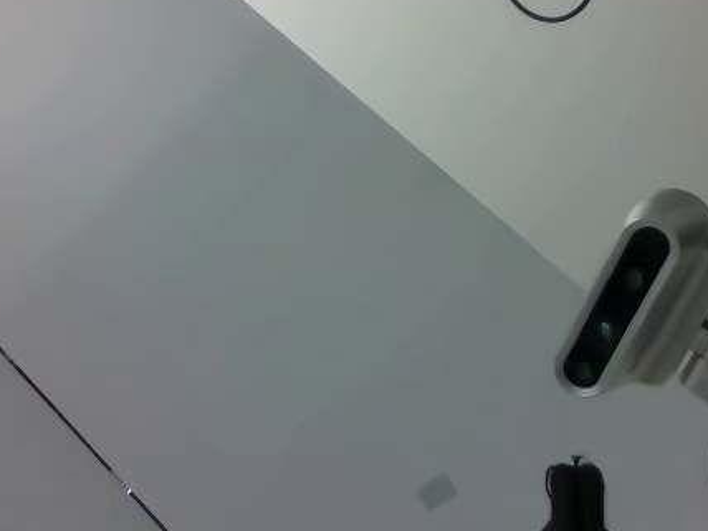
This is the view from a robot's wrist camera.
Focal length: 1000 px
the spot at (659, 96) depth value:
1.92 m.
the spot at (705, 136) ↔ the spot at (659, 96) distance:
0.11 m.
lens-to-spot at (5, 513) distance:
0.83 m.
point-to-point distance the spot at (622, 134)–the spot at (485, 239):
1.10 m.
point-to-point distance the spot at (5, 513)–the spot at (401, 0):
1.49 m.
the spot at (622, 134) or the spot at (485, 239) nearer camera:
The spot at (485, 239).
depth at the spot at (705, 136):
1.90 m.
the spot at (401, 0) observed depth:
2.06 m.
